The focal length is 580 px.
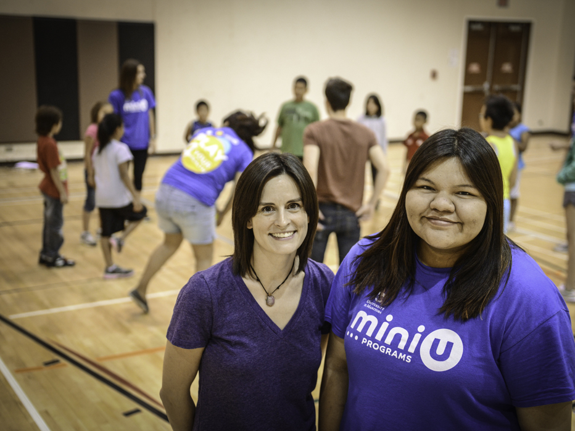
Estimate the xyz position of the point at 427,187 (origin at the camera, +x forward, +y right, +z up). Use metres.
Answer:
(1.53, 0.37, 0.07)

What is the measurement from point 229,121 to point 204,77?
8910 mm

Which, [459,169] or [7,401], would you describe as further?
[7,401]

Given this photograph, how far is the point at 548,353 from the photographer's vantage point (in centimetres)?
135

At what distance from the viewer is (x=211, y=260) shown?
4193mm

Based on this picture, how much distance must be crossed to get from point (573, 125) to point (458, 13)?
9.17 meters

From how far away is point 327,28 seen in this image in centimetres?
1362

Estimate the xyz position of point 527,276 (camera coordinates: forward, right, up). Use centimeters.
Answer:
(143, 60, -15)

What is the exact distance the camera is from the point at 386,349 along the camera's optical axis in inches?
59.4

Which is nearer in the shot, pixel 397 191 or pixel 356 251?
pixel 356 251

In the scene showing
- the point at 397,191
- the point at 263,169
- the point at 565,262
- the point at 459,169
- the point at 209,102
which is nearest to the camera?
the point at 459,169

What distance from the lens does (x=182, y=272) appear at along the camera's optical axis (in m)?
5.60

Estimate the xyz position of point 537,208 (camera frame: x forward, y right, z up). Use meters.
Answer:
(8.79, 3.84, 0.11)

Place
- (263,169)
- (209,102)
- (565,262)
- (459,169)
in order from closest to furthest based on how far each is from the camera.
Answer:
(459,169) → (263,169) → (565,262) → (209,102)

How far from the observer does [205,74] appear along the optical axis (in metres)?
12.4

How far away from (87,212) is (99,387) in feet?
10.6

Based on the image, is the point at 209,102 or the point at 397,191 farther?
the point at 209,102

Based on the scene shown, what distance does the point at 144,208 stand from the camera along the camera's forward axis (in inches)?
215

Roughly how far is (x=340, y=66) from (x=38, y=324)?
1109 centimetres

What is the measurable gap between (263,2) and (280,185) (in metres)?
11.9

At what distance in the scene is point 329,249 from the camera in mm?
6549

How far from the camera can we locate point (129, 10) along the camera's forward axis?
11338 millimetres

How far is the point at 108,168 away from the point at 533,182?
27.9ft
